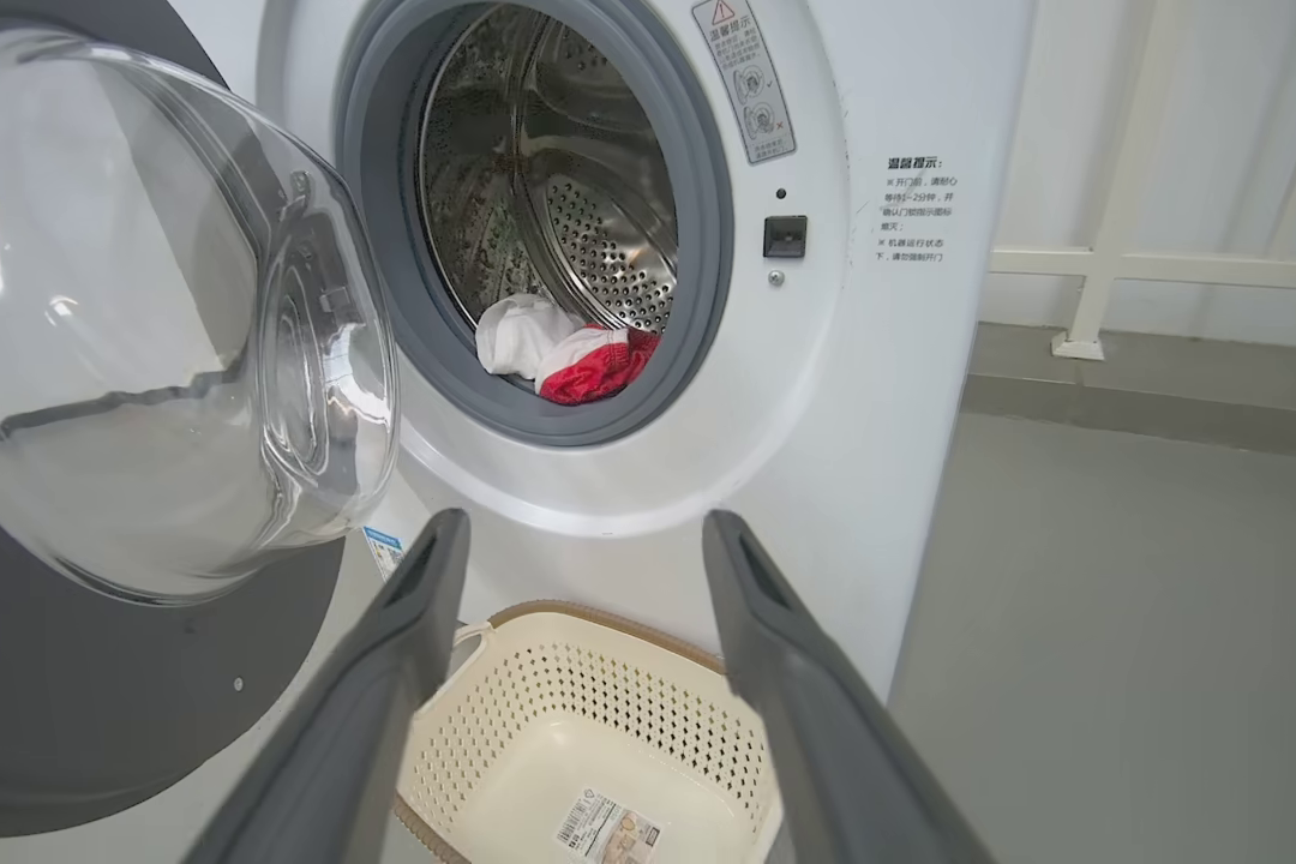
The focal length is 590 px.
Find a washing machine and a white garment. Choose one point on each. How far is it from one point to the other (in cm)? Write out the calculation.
Washing machine: at (160, 277), depth ≈ 27.2 cm
White garment: at (522, 325), depth ≈ 56.2 cm
Difference across the image ≈ 15.8 cm
Depth difference = 56.2 - 27.2 = 29.0 cm
Straight-line distance = √(difference across the image² + depth difference²) = √(15.8² + 29.0²) = 33.0 cm
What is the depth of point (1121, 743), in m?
0.518
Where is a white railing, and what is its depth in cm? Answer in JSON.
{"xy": [1109, 262], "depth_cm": 92.7}
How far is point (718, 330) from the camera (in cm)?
37.3
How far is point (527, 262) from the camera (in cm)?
81.6
